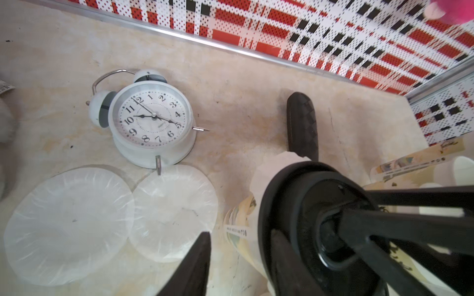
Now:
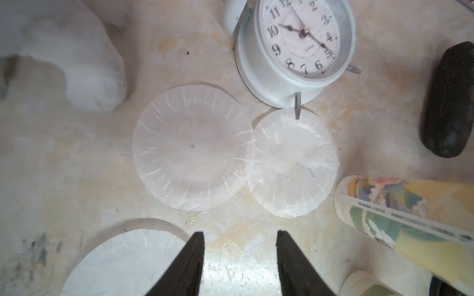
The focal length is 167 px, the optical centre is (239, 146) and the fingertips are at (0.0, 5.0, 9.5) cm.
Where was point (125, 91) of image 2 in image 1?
[2, 189]
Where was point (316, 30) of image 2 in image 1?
[165, 113]
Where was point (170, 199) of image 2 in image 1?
[43, 278]
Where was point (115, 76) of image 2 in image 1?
out of view
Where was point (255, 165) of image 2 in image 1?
[137, 222]
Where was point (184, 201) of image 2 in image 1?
[60, 276]
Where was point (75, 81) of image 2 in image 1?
out of view
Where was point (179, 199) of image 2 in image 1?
[54, 275]
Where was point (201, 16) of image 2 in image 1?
[83, 118]
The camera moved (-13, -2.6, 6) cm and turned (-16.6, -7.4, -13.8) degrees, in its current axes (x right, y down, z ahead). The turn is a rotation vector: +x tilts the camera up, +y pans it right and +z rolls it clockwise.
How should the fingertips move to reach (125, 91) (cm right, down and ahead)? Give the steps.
Match in image 1: (2, 189)
Lens distortion: small
With the camera's turn undone = (2, 189) rotated by (16.6, 7.4, 13.8) degrees = (57, 90)
Shift in x = 57 - 125 = -68 px
Pixels from centre = 57 - 239 = -182 px
Depth = (focal length * move right - pixels from centre * move ahead) / shift = (167 * (-13) - (-182) * 6) / (-68) = (-2171 - (-1092)) / (-68) = -1079 / (-68) = 15.9 cm
Right of the camera ~ -10.9 cm
Down from the camera ~ -4.9 cm
Offset = (right, down, depth) - fingertips = (-10.9, -4.9, 15.9) - (0.0, 5.0, 9.5) = (-10.9, -9.9, 6.4) cm
Between the fingers? no
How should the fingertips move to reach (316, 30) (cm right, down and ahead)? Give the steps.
Match in image 1: (165, 113)
Lens distortion: small
With the camera's turn undone = (165, 113) rotated by (16.6, 7.4, 13.8) degrees = (199, 45)
Shift in x = 199 - 316 = -117 px
Pixels from centre = 199 - 239 = -40 px
Depth = (focal length * move right - pixels from centre * move ahead) / shift = (167 * (-13) - (-40) * 6) / (-117) = (-2171 - (-240)) / (-117) = -1931 / (-117) = 16.5 cm
Right of the camera ~ 7.6 cm
Down from the camera ~ -10.7 cm
Offset = (right, down, depth) - fingertips = (7.6, -10.7, 16.5) - (0.0, 5.0, 9.5) = (7.6, -15.7, 7.0) cm
Between the fingers? no
